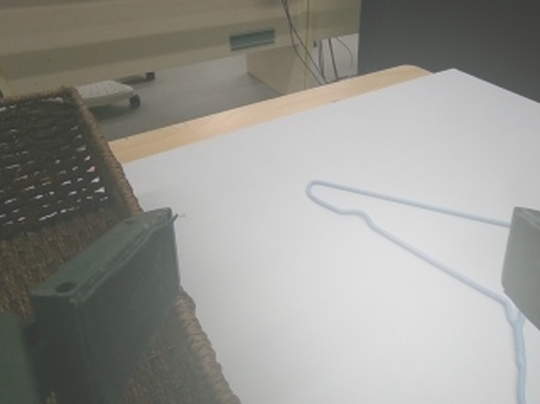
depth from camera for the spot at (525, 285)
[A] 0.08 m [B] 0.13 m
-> A
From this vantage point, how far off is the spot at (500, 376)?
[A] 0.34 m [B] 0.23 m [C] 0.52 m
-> B
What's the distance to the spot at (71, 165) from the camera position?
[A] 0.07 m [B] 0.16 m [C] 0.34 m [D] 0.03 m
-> C
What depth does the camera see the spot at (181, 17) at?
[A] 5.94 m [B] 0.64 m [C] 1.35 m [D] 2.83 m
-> C
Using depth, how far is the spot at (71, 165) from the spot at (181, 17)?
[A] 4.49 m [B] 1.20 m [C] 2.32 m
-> B
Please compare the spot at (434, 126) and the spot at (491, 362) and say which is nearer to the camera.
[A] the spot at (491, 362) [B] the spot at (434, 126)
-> A
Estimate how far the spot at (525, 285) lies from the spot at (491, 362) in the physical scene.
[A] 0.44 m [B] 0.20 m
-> B
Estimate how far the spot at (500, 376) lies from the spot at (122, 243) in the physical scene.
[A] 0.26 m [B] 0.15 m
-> A
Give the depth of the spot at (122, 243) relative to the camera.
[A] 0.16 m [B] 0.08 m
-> B
